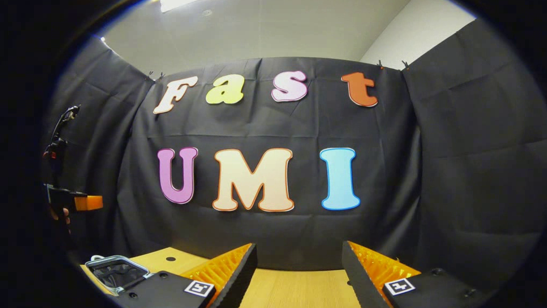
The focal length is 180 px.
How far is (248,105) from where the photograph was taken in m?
0.90

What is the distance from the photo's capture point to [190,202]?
2.518 ft

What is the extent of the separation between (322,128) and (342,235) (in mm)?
591

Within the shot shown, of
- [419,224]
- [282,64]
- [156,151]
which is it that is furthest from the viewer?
[282,64]

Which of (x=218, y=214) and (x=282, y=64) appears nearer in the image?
(x=218, y=214)

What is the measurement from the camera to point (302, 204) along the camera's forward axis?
2.368ft

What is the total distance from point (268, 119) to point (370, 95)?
2.027 ft

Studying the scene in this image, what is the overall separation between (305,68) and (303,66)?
0.03 meters

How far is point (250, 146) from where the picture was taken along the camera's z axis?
0.82 metres

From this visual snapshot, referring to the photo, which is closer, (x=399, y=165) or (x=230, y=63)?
(x=399, y=165)

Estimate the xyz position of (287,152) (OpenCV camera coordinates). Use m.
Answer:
(0.065, -0.007, 0.791)

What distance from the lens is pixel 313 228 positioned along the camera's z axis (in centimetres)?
68.6

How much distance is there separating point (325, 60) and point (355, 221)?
3.636 ft

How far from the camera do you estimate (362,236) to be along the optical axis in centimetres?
64.1

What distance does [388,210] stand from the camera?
66.4 centimetres

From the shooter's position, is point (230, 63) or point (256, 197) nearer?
point (256, 197)

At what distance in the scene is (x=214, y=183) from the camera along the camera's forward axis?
0.78 meters

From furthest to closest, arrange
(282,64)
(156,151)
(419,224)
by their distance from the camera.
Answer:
(282,64) > (156,151) > (419,224)

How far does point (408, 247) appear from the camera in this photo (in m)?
0.58

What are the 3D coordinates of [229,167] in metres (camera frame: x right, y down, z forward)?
(-0.211, 0.067, 0.792)

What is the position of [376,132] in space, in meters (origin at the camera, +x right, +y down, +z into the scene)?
(0.527, -0.141, 0.772)

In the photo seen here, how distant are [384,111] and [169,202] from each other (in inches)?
52.01

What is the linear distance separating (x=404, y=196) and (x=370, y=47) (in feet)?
7.79
